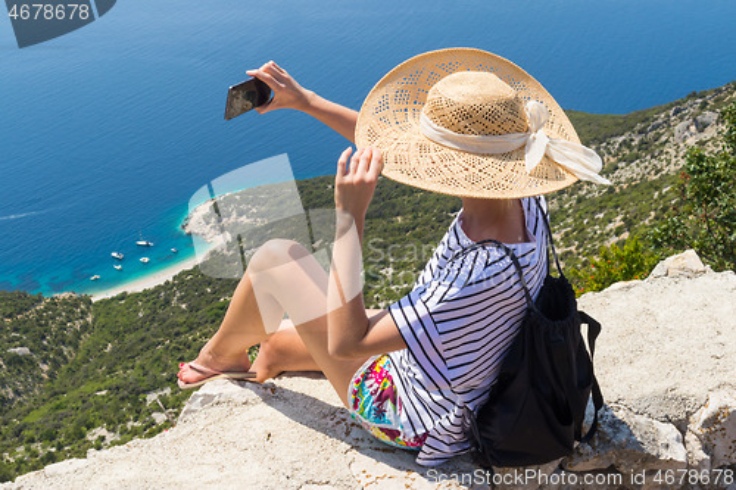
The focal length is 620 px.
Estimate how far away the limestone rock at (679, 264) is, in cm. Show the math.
Opposite edges: (646, 278), (703, 263)
Physical size ~ 31.5 cm
Size in pixels = sqrt((703 - 646)**2 + (278 - 263)**2) = 59 px
Depth = focal length * physical size / size in pixels = 620 * 31.5 / 59 = 331.0 cm
